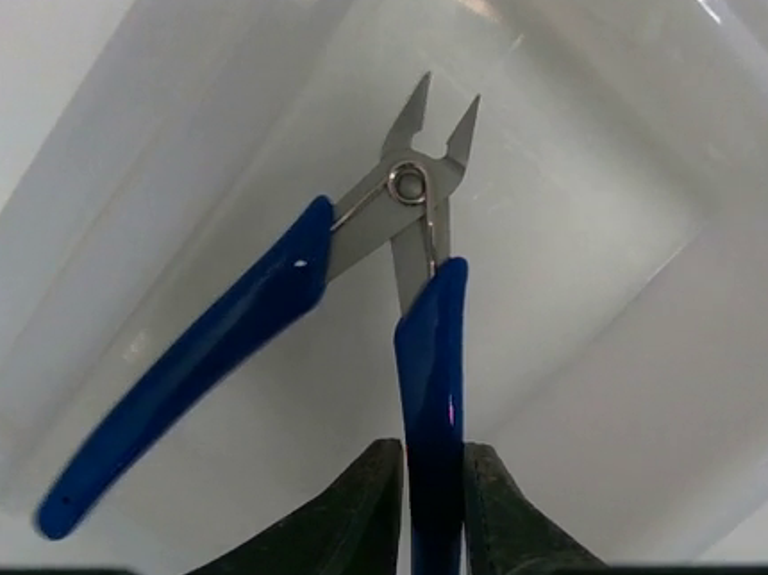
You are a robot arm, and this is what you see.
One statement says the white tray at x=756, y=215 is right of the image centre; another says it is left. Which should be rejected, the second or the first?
the second
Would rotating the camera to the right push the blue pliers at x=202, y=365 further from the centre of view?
yes
